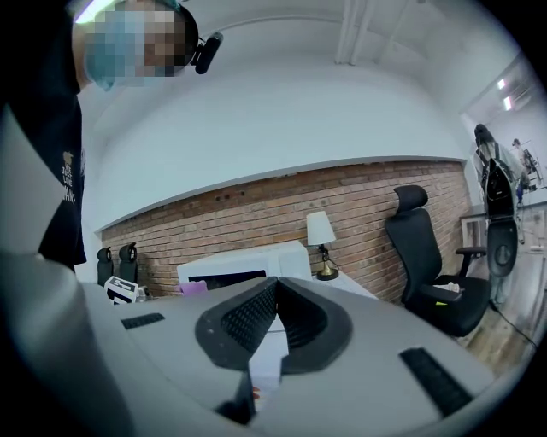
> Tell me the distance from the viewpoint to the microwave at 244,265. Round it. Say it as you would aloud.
Thirty-five centimetres
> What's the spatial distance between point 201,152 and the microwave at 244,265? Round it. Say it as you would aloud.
Eighty-eight centimetres
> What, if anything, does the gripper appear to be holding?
Nothing clearly visible.
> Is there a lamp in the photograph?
Yes, there is a lamp in the photograph.
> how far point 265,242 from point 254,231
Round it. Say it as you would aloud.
Eleven centimetres
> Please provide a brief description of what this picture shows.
This wide-angle view shows an indoor room with a pale work surface, a lamp, a white appliance, an office chair and a brick wall, with a person leaning in at the upper left and a dark gripper in the foreground.
